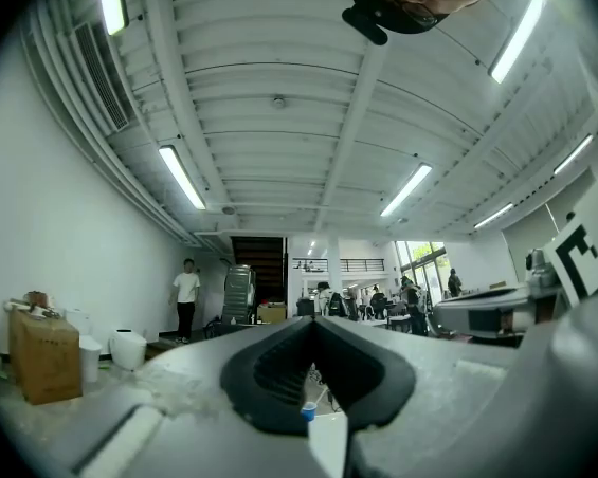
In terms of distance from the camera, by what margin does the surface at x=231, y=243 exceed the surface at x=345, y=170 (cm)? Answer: 180
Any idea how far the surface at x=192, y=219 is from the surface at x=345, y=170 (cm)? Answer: 330
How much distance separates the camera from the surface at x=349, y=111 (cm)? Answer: 127
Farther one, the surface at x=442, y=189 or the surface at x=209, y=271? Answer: surface at x=209, y=271
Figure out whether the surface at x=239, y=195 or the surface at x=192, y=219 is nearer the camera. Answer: surface at x=239, y=195
